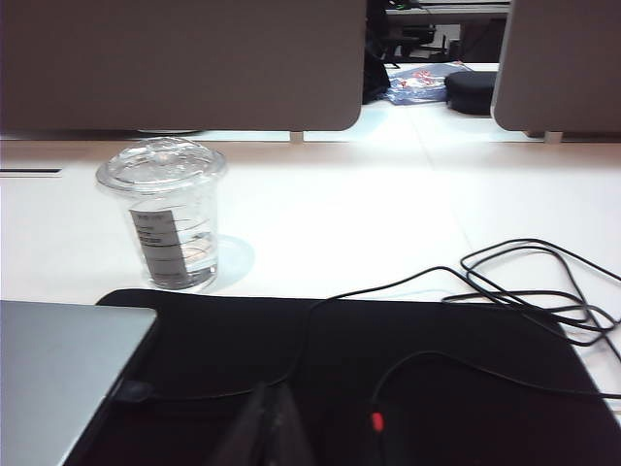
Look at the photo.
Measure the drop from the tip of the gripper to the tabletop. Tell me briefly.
I'd estimate 149 millimeters.
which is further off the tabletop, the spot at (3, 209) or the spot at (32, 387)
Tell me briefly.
It's the spot at (32, 387).
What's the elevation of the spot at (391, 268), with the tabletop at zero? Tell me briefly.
It's 0 millimeters up.
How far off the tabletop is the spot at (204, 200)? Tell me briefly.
Its height is 83 millimeters.
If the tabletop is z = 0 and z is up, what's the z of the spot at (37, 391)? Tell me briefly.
Its height is 25 millimeters.
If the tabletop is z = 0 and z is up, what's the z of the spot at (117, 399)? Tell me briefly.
Its height is 19 millimeters.
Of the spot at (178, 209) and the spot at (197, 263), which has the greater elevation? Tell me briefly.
The spot at (178, 209) is higher.
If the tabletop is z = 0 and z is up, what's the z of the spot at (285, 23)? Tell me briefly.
It's 177 millimeters up.
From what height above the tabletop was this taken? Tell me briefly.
It's 229 millimeters up.
